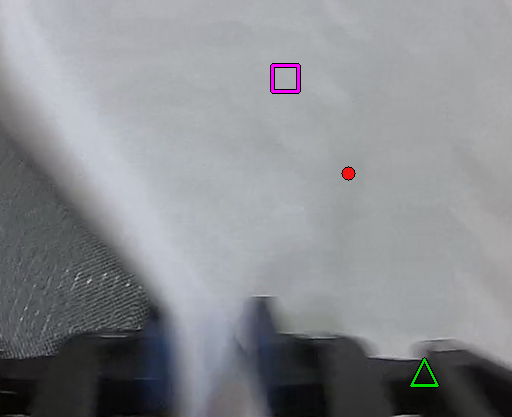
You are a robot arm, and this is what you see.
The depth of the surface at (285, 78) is 21.6 cm.
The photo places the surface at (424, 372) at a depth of 8.7 cm.
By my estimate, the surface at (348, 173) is 20.4 cm from the camera.
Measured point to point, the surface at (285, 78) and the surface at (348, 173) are 4.5 cm apart.
